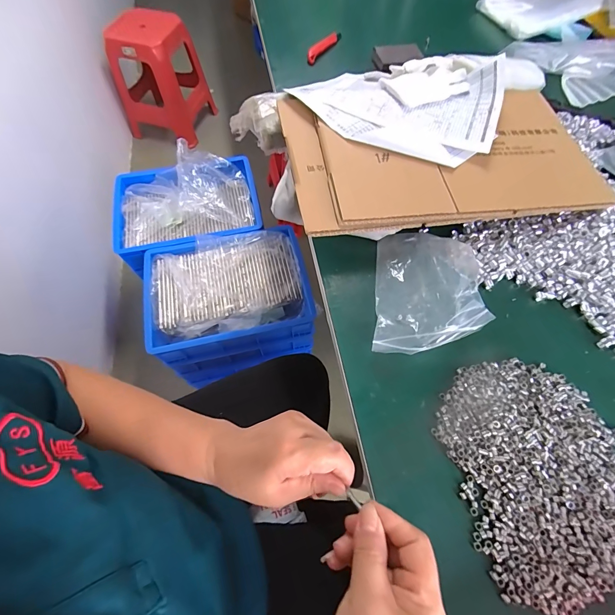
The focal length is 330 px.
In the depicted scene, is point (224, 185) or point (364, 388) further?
point (224, 185)

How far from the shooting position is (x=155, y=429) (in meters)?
0.31

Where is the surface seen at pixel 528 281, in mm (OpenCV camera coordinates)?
(316, -37, 467)

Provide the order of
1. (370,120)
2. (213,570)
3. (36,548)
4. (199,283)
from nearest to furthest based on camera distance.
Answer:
(36,548) → (213,570) → (370,120) → (199,283)

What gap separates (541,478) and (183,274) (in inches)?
32.12

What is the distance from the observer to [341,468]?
267 millimetres

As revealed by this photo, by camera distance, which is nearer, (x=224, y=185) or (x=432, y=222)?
(x=432, y=222)

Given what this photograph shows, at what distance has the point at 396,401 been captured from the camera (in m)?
0.39

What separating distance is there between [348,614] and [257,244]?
2.551 feet

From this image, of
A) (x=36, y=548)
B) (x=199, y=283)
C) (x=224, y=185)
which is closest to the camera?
(x=36, y=548)

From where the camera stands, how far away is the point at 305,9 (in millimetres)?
861

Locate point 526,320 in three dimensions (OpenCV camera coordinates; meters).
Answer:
(0.297, 0.018, 0.444)

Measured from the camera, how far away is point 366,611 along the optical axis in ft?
0.70

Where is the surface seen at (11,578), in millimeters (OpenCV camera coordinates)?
(-129, 118, 142)

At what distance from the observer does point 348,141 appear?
0.49m

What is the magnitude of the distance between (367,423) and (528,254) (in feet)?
1.11

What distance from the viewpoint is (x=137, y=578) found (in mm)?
183

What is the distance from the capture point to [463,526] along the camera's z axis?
0.33 meters

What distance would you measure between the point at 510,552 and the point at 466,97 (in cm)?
64.5

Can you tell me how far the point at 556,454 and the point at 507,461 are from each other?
0.06 meters

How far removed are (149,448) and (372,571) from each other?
211 mm

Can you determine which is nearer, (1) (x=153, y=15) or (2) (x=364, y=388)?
(2) (x=364, y=388)

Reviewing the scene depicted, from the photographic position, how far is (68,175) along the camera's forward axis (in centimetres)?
89.6
